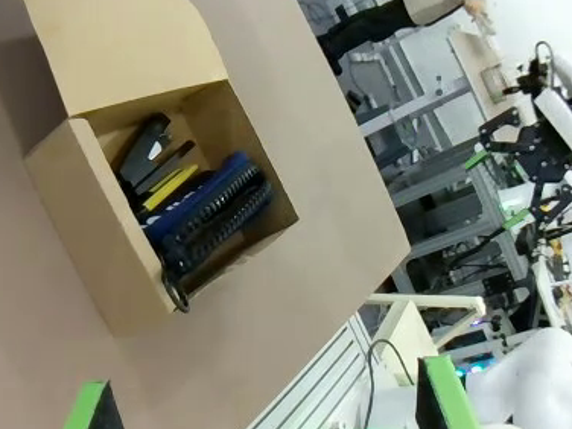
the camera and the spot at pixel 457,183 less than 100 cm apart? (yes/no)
No
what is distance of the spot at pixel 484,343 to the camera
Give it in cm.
Maybe 275.7 cm.
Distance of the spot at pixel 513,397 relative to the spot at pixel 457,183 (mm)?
Looks like 1941 mm.
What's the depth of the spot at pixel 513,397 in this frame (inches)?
Roughly 32.3 in from the viewpoint.
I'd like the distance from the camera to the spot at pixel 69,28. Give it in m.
That's 0.439 m.
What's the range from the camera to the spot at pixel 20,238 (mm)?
Its depth is about 437 mm.
